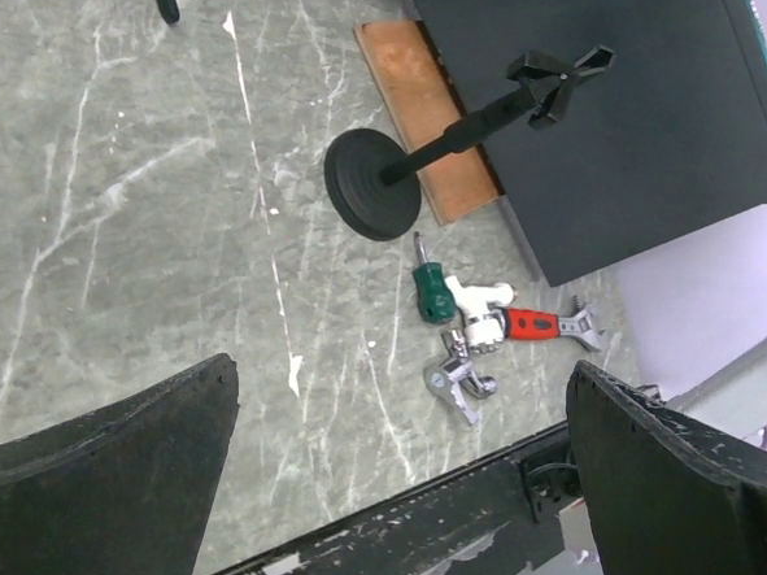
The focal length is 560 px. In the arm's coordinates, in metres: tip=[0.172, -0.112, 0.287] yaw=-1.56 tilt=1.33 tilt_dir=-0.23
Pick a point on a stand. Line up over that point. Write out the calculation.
Stand: pixel (370, 168)
Going straight down, the gripper lands at: (95, 435)
Offset right in the picture ~ 0.180 m
Offset up in the picture ~ 0.258 m
Picture right, in the arm's axes = (cos(yaw), sin(yaw)) = (cos(-1.56), sin(-1.56)) = (0.011, -1.000)
Picture up, in the arm's axes = (-sin(yaw), cos(yaw)) = (1.000, 0.011)
Move = offset right * picture right + offset up * picture up = 0.180 * (0.011, -1.000) + 0.258 * (1.000, 0.011) = (0.260, -0.177) m
New position = tip + move = (0.172, -0.112) + (0.260, -0.177) = (0.432, -0.289) m
Length of the move = sqrt(0.260**2 + (-0.177)**2) = 0.315 m
Already lined up (within 0.02 m)? 0.315 >= 0.02, so no
